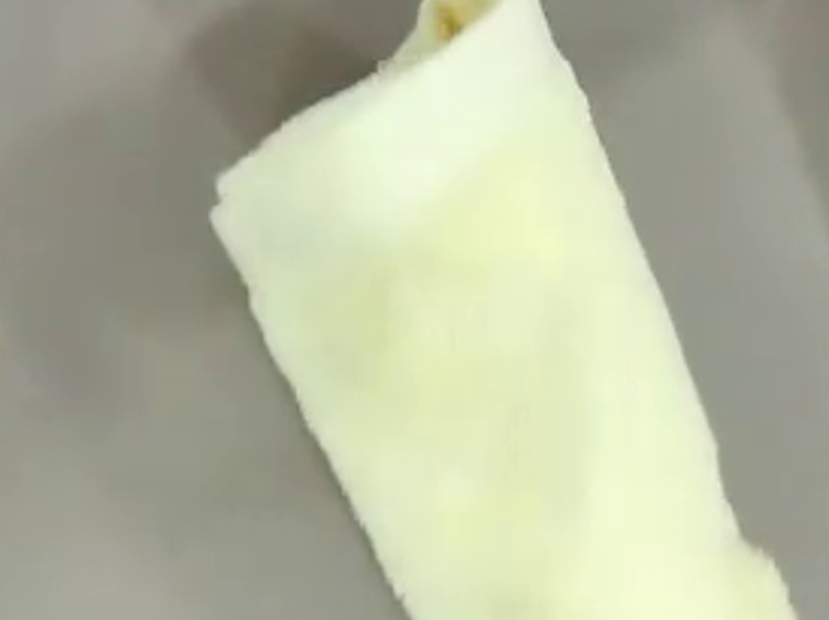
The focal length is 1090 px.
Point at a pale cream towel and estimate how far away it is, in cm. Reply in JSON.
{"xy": [434, 246], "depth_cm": 19.2}
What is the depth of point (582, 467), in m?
0.207
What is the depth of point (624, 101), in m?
0.265
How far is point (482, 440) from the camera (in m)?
0.208
